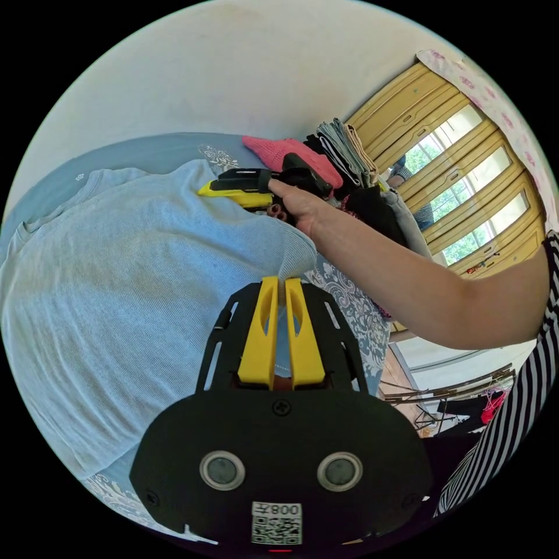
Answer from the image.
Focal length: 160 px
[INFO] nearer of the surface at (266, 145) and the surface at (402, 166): The surface at (266, 145)
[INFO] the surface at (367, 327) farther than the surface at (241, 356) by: 0.381 metres
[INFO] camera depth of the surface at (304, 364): 0.067 metres
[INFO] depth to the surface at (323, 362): 0.067 metres
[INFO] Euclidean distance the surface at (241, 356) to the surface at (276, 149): 0.662 metres
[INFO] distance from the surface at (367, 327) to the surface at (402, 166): 1.291 metres
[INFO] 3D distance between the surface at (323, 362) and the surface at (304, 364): 0.009 metres
